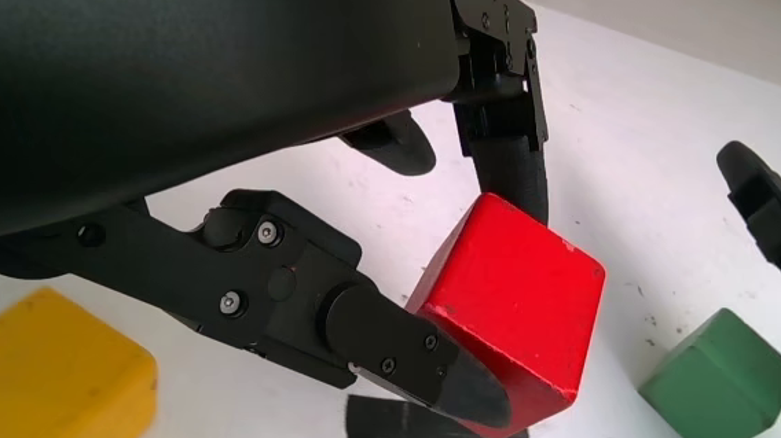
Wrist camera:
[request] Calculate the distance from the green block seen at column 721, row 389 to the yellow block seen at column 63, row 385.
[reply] 10.3 inches.
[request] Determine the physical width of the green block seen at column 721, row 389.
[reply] 2.4 inches.
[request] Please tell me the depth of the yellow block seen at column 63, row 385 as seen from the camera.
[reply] 5.7 inches.
